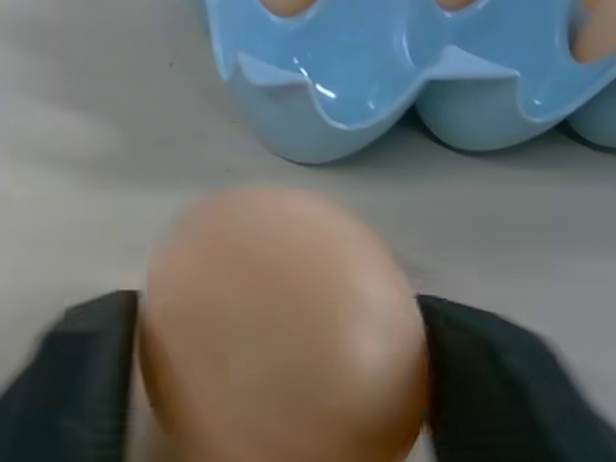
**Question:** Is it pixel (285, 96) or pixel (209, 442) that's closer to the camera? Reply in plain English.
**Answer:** Pixel (209, 442), I think.

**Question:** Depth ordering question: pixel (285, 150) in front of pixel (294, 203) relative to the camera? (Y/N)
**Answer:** N.

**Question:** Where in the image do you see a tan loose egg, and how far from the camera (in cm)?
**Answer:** (280, 348), 8 cm

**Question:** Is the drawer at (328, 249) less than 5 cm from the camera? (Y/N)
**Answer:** I can't tell, because I don't see any drawer.

